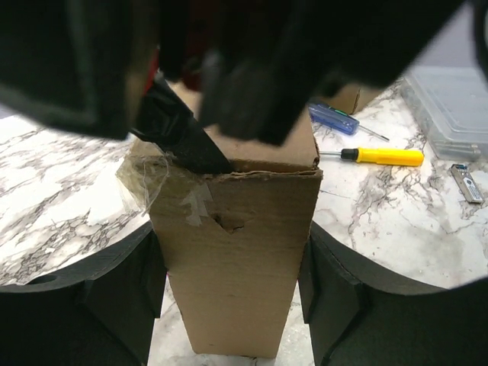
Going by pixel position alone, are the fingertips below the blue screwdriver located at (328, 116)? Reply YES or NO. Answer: YES.
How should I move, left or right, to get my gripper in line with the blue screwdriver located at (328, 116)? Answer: Confirmed: right.
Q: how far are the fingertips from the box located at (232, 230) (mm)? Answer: roughly 40 mm
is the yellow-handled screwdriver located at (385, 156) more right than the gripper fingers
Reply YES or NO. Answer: YES
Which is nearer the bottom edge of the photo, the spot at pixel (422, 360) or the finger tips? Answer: The spot at pixel (422, 360) is closer to the bottom edge than the finger tips.
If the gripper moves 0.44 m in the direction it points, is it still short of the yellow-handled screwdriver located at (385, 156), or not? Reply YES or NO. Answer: NO
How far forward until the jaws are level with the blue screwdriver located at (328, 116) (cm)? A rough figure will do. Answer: Roughly 28 cm ahead of the tips.
